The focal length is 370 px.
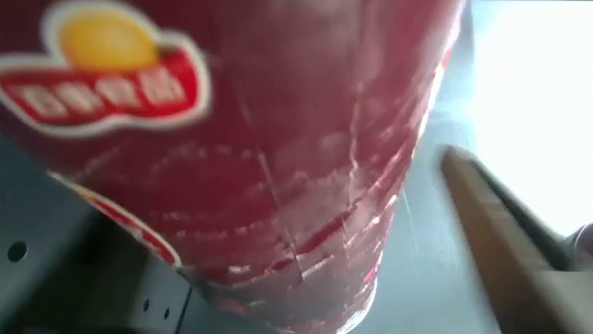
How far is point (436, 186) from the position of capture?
22.2 centimetres

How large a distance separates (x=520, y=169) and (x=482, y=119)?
0.134ft

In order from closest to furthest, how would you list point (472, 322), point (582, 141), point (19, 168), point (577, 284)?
point (577, 284) → point (19, 168) → point (472, 322) → point (582, 141)

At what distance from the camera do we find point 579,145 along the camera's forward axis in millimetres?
228

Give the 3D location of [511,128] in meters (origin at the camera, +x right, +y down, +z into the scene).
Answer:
(0.134, -0.024, 0.240)

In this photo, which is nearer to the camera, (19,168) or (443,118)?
(19,168)

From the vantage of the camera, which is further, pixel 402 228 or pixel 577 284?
pixel 402 228

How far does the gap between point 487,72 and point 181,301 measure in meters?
0.249

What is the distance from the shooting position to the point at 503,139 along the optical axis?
235 mm

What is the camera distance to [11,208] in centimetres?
9.6

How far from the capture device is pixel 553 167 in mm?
222

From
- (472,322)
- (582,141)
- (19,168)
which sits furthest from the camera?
(582,141)

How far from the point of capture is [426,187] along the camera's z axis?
223 mm

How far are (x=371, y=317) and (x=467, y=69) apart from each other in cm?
18.7

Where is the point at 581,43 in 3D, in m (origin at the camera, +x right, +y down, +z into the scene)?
(0.201, -0.087, 0.275)

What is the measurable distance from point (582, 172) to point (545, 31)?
0.124 metres

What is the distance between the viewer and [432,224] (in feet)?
0.690

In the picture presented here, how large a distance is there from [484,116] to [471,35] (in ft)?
0.267

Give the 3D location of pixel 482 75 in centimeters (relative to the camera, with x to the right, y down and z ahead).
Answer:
(12.9, -6.4, 26.7)

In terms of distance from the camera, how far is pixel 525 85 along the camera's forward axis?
25.8cm

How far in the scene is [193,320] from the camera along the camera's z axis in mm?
189
